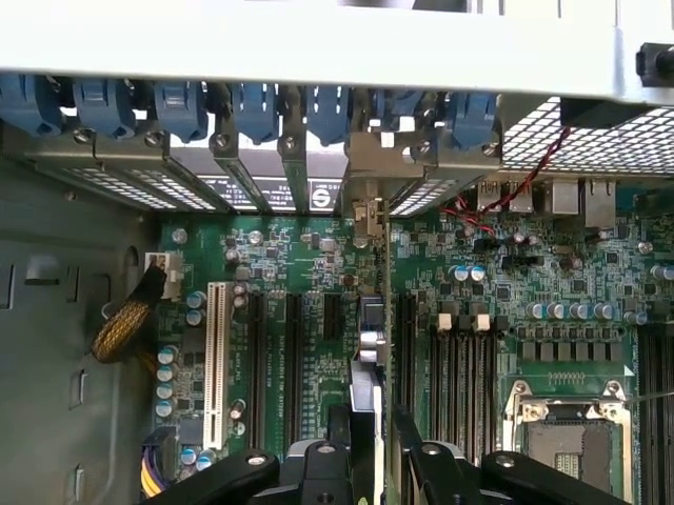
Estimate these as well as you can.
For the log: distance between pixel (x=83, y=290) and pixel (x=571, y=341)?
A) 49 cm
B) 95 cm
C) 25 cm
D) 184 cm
C
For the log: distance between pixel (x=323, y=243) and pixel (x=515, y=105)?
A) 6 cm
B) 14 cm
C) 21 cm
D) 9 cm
B
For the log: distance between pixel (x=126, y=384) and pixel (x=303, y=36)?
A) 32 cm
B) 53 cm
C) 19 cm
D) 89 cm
C
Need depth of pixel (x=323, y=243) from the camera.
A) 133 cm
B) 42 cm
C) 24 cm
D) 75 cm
C
